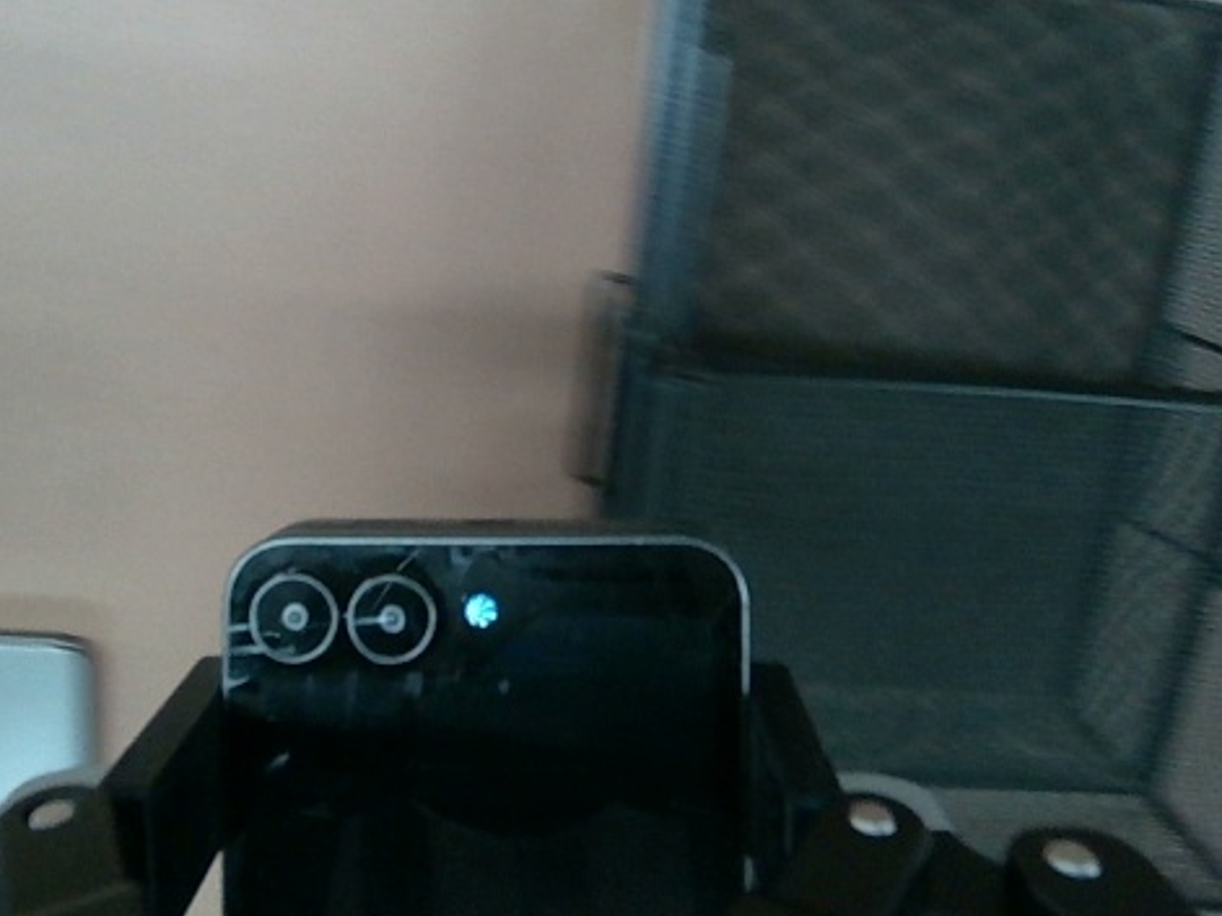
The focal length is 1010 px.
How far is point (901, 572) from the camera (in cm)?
45.2
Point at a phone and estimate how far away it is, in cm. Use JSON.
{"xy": [489, 714], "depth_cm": 13.4}
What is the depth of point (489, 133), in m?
0.401
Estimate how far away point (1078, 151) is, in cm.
42.2
